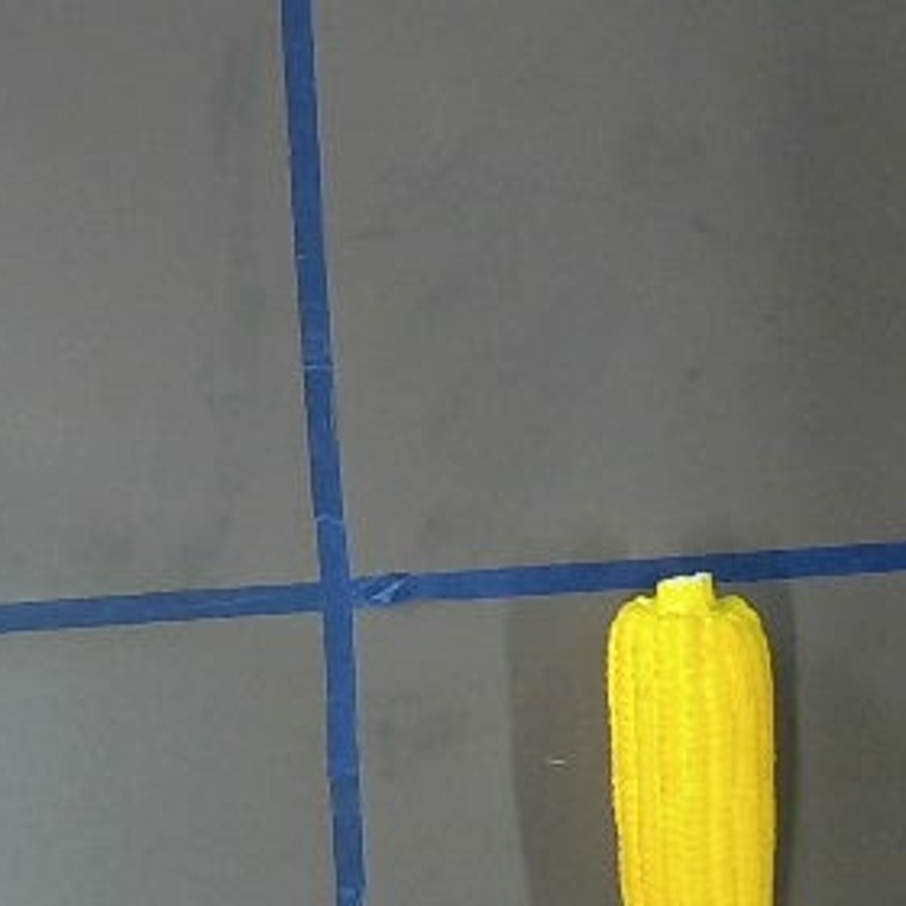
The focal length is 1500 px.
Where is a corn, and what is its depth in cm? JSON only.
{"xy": [687, 661], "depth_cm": 46.2}
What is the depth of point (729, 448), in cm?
49.9
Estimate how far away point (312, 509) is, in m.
0.502
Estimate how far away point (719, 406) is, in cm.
49.8
